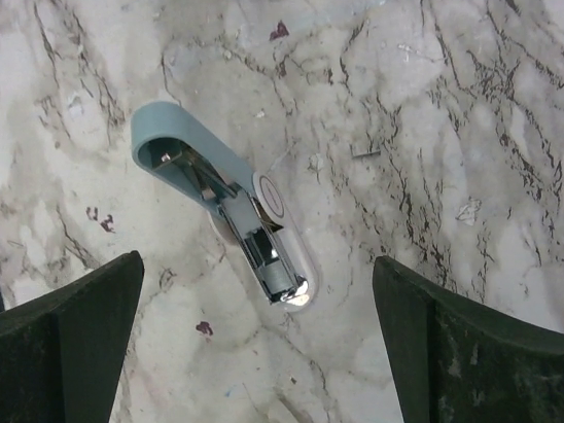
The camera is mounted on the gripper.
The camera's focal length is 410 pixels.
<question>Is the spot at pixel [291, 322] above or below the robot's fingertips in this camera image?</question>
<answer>below</answer>
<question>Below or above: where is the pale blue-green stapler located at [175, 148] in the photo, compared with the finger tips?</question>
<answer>above</answer>
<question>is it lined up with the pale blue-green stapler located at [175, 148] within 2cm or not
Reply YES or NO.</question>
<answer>NO</answer>
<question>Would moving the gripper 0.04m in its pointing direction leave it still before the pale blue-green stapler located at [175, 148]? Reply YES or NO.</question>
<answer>NO</answer>
